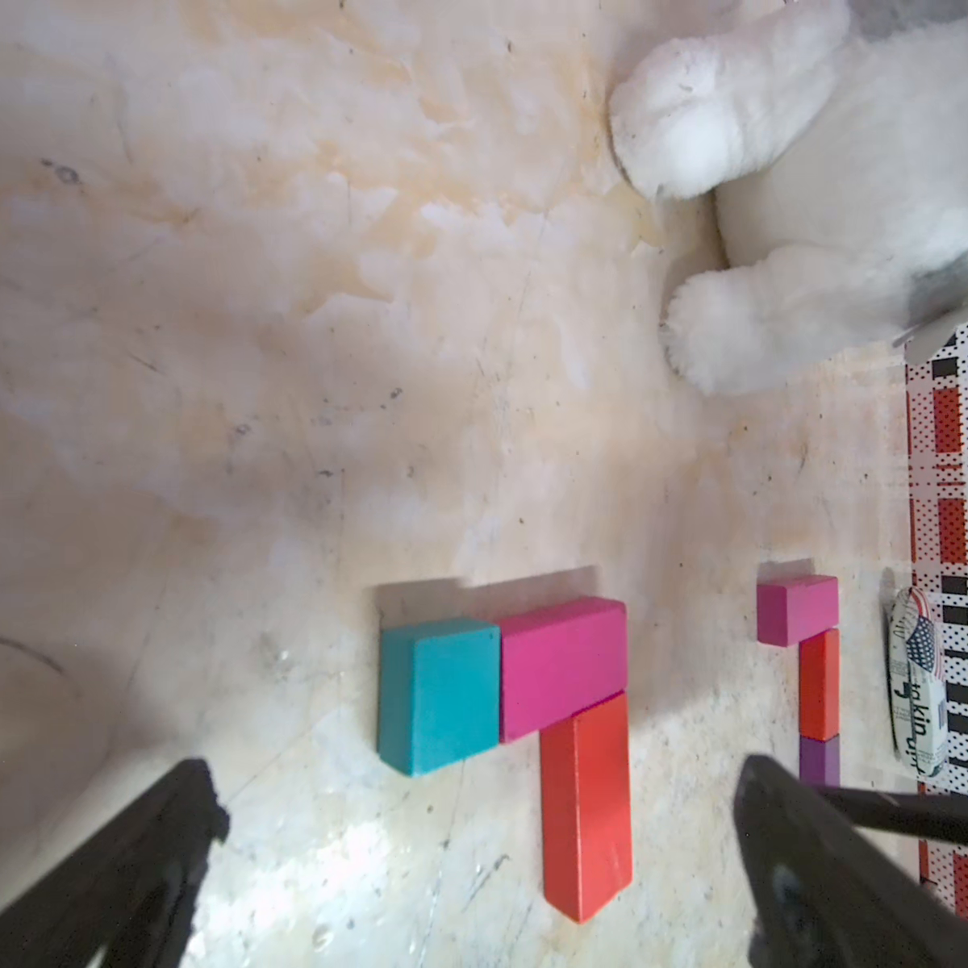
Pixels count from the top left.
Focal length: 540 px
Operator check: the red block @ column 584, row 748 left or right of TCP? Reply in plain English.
Right, as far as I can tell.
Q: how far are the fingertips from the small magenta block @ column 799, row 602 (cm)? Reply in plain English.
27 centimeters, roughly.
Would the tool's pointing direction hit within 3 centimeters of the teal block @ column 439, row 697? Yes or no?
yes
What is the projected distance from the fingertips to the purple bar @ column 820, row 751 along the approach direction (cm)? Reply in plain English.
About 16 centimeters along the axis.
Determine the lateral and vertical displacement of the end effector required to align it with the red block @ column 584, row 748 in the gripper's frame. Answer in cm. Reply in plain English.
To line the gripper up with the red block @ column 584, row 748 in its own frame, it should move 4 centimeters to the right and 6 centimeters down.
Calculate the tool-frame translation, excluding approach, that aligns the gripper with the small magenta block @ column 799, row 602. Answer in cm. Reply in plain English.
You'd move 18 centimeters to the right and 10 centimeters down.
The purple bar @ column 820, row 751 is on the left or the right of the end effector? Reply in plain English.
The purple bar @ column 820, row 751? right.
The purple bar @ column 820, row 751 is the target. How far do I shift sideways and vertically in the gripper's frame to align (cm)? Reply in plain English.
In the gripper frame, pointing the fingers straight at the purple bar @ column 820, row 751 calls for a shift of 21 centimeters to the right and 19 centimeters down.
